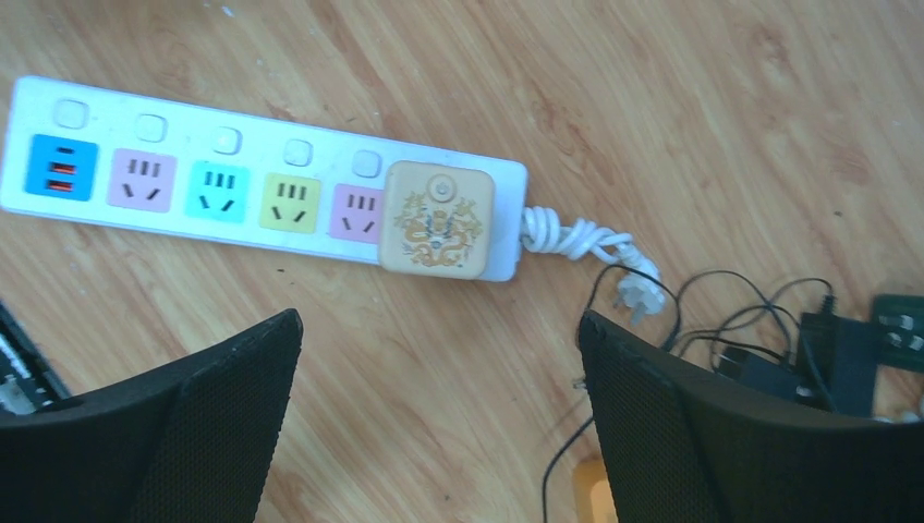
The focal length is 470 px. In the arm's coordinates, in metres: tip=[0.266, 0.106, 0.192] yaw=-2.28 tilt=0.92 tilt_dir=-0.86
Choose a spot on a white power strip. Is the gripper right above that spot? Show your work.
White power strip: at (123, 160)
Where the gripper would land: (398, 297)
Gap right in the picture ≈ -0.160 m
Gap up in the picture ≈ 0.080 m
Picture right, in the arm's axes = (cos(yaw), sin(yaw)) = (cos(-2.28), sin(-2.28)) = (-0.651, -0.759)
Picture up, in the arm's axes = (-sin(yaw), cos(yaw)) = (0.759, -0.651)
Move = gap right × picture right + gap up × picture up = -0.160 × (-0.651, -0.759) + 0.080 × (0.759, -0.651) = (0.165, 0.069) m
Target = tip + move = (0.266, 0.106) + (0.165, 0.069) = (0.431, 0.175) m
Length of the move = √(0.165² + 0.069²) = 0.179 m
Lined up (within 0.02 m)? 0.179 ≥ 0.02, so no
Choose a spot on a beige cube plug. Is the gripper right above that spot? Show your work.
Beige cube plug: at (434, 239)
Where the gripper would land: (398, 297)
Gap right in the picture ≈ 0.011 m
Gap up in the picture ≈ 0.033 m
Picture right, in the arm's axes = (cos(yaw), sin(yaw)) = (cos(-2.28), sin(-2.28)) = (-0.651, -0.759)
Picture up, in the arm's axes = (-sin(yaw), cos(yaw)) = (0.759, -0.651)
Move = gap right × picture right + gap up × picture up = 0.011 × (-0.651, -0.759) + 0.033 × (0.759, -0.651) = (0.018, -0.030) m
Target = tip + move = (0.266, 0.106) + (0.018, -0.030) = (0.284, 0.076) m
Length of the move = √(0.018² + (-0.030)²) = 0.035 m
Lined up (within 0.02 m)? 0.035 ≥ 0.02, so no
